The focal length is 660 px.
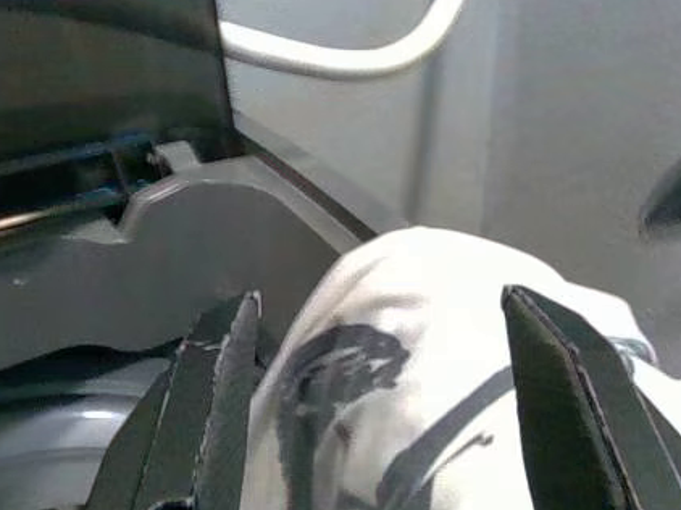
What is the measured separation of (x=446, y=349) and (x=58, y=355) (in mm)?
232

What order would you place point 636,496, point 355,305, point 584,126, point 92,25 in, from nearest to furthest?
1. point 636,496
2. point 355,305
3. point 92,25
4. point 584,126

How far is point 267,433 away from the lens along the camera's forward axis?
0.282m

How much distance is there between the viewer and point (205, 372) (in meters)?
0.086

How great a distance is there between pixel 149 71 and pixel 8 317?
13.1 cm

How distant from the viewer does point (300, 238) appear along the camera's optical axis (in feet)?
0.950

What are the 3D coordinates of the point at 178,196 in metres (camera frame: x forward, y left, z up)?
(0.296, 0.074, 0.027)

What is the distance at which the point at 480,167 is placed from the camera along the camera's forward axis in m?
0.695

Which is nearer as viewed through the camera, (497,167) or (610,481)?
(610,481)

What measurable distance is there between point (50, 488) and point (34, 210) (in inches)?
7.16

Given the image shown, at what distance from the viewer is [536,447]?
0.314ft

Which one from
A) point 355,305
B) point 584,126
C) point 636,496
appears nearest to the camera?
point 636,496

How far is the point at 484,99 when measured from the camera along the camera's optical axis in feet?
2.165

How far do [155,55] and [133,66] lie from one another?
1.2cm

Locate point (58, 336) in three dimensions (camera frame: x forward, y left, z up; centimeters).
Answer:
(30.9, 13.4, -3.9)

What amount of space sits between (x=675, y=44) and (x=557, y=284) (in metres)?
0.397

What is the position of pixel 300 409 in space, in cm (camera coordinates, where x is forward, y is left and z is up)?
(25.8, 1.5, -5.9)

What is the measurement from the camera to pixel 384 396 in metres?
0.206

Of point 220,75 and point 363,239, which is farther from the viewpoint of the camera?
point 220,75

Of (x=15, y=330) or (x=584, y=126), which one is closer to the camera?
(x=15, y=330)

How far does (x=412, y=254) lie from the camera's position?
0.777ft

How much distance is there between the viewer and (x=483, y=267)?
22.6 centimetres

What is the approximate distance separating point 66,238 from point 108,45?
0.296 feet
